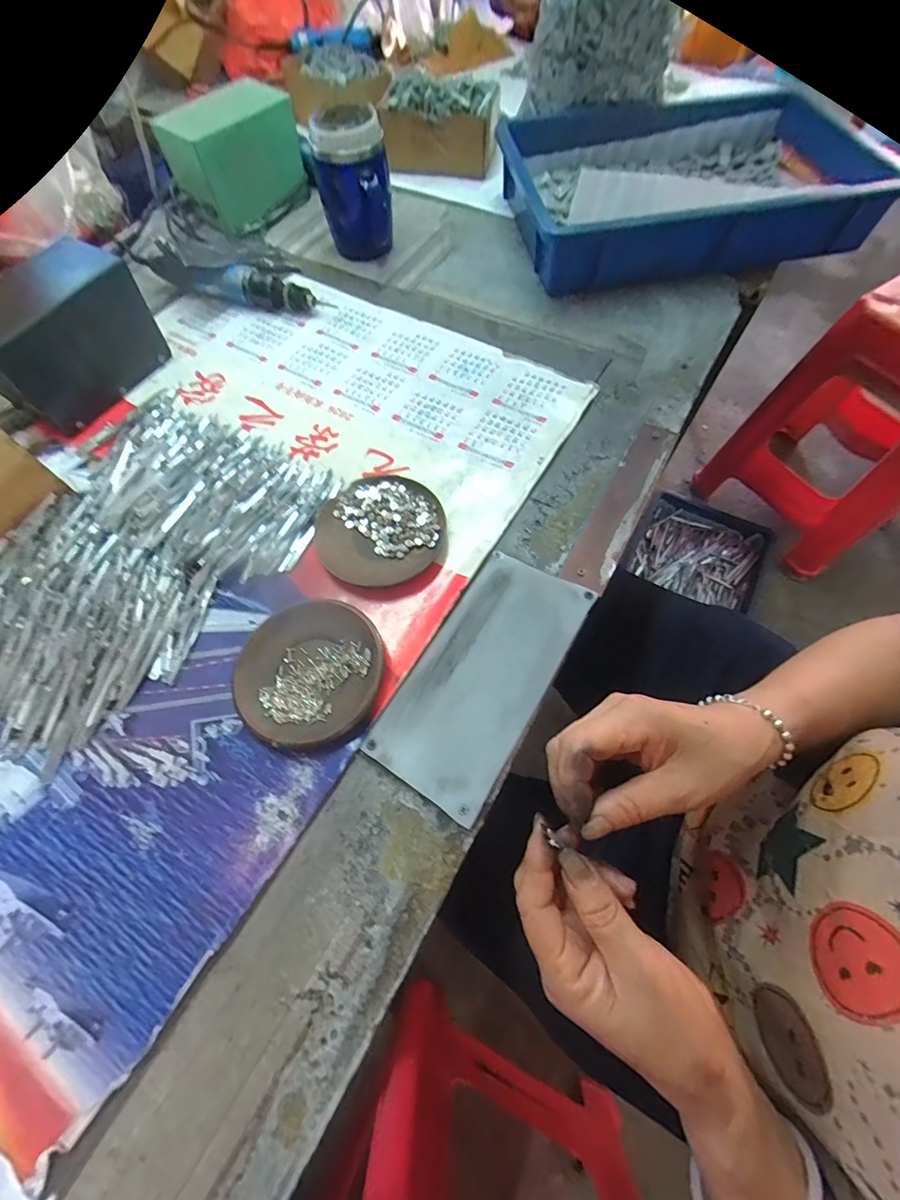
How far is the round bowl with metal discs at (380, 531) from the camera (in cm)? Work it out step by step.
Opposite edges: (314, 533), (445, 533)
Actual size: about 11.8 cm
Apparent size = 445 - 314 = 131 px
Focal length: about 450 px
Distance from the camera = focal length * actual size / apparent size = 450 * 11.8 / 131 = 40.5 cm
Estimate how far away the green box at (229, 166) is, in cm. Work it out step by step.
Opposite edges: (209, 92), (268, 222)
Actual size: about 20.0 cm
Apparent size = sqrt((268 - 209)^2 + (222 - 92)^2) = 143 px
Distance from the camera = focal length * actual size / apparent size = 450 * 20.0 / 143 = 62.9 cm
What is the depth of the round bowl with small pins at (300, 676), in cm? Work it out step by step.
Opposite edges: (232, 676), (384, 676)
Actual size: about 11.8 cm
Apparent size = 384 - 232 = 152 px
Distance from the camera = focal length * actual size / apparent size = 450 * 11.8 / 152 = 34.9 cm
